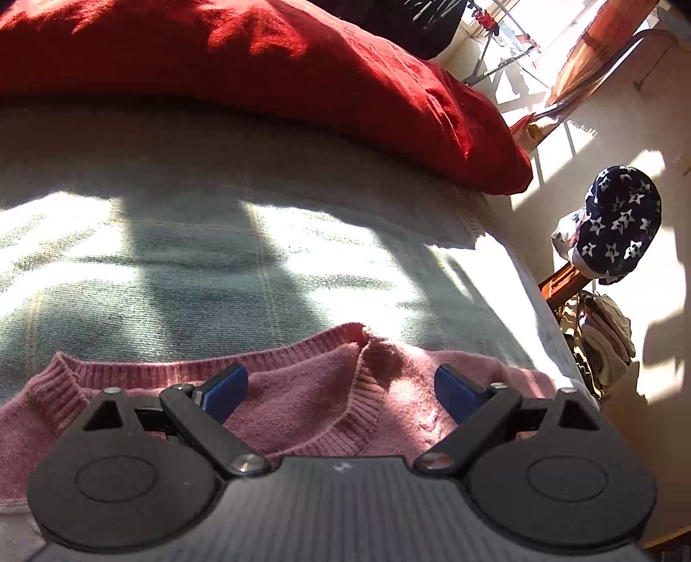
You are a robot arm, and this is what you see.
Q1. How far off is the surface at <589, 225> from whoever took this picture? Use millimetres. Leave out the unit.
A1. 763

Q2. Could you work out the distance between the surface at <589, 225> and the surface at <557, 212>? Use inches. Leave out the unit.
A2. 25.7

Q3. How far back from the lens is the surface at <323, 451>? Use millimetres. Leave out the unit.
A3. 163

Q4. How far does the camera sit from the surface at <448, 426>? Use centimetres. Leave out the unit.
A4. 21.6

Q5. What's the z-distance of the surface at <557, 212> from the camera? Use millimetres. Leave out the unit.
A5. 1307

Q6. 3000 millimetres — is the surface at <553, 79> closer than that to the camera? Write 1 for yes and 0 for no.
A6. 1

